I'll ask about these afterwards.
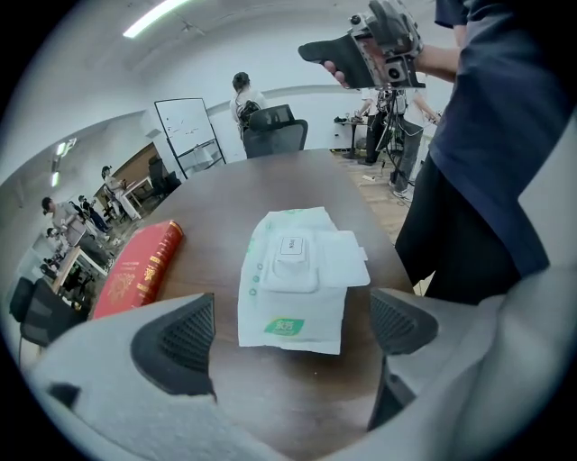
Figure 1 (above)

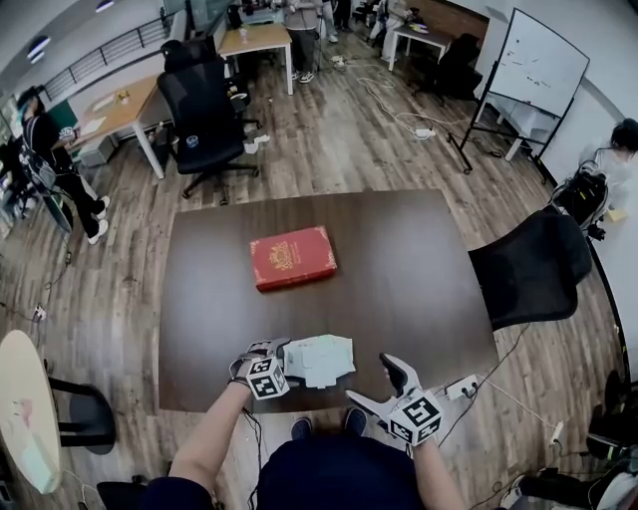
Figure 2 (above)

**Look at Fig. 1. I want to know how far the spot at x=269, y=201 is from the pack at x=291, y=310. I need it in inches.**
10.7 inches

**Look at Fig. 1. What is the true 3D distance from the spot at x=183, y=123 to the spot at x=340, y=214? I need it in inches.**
112.1 inches

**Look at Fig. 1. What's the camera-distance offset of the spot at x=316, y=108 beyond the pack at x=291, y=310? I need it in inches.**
86.1 inches

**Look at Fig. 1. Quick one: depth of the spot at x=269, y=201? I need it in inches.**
13.5 inches

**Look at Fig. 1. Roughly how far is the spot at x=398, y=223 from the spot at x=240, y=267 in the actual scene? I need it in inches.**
66.0 inches

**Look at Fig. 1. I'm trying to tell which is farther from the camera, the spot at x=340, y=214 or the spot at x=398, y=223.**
the spot at x=398, y=223

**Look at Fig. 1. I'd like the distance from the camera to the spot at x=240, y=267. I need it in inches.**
8.4 inches

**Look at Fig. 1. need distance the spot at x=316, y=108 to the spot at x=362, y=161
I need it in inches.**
59.4 inches

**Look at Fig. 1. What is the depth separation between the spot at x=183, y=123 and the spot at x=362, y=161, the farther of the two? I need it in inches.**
39.8 inches

